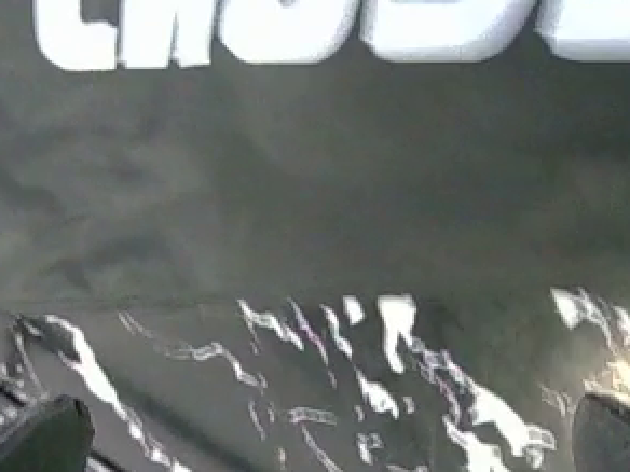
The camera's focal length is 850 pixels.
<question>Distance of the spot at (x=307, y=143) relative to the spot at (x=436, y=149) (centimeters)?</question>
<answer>3.7</answer>
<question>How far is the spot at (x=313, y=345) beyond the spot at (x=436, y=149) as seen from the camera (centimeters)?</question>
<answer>4.9</answer>
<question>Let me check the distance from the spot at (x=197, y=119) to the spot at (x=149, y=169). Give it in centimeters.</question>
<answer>3.0</answer>
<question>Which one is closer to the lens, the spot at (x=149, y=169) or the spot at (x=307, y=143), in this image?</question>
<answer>spot at (x=307, y=143)</answer>
